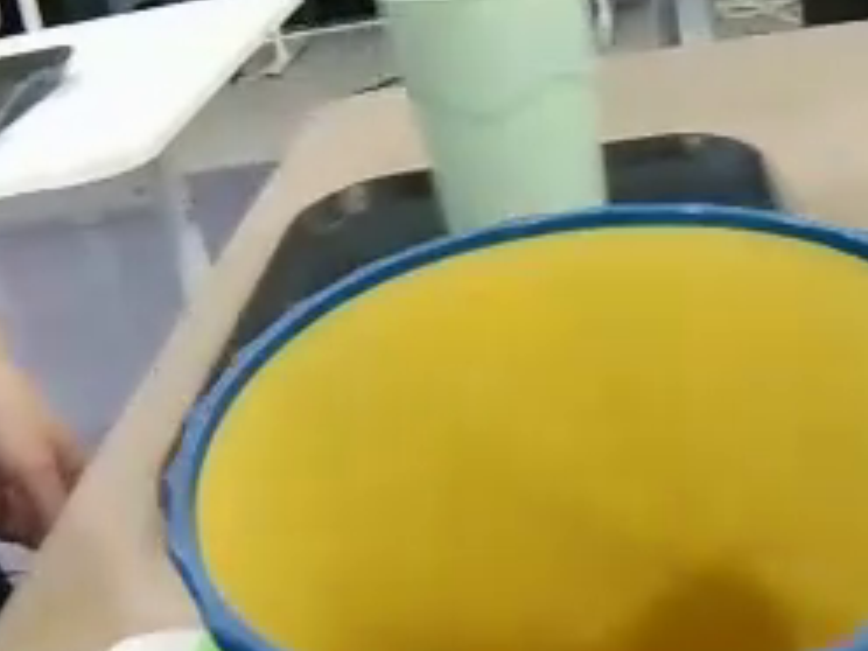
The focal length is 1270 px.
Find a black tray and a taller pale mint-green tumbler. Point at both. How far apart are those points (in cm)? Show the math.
Black tray: at (694, 162), depth ≈ 70.3 cm
Taller pale mint-green tumbler: at (484, 22), depth ≈ 49.1 cm
Difference across the image ≈ 10.8 cm
Depth difference = 70.3 − 49.1 = 21.2 cm
Straight-line distance = √(difference across the image² + depth difference²) = √(10.8² + 21.2²) = 23.8 cm
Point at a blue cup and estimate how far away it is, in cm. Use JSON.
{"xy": [596, 530], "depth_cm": 14.0}
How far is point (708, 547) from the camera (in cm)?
13.9
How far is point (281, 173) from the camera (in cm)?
79.1
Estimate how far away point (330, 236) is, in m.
0.672
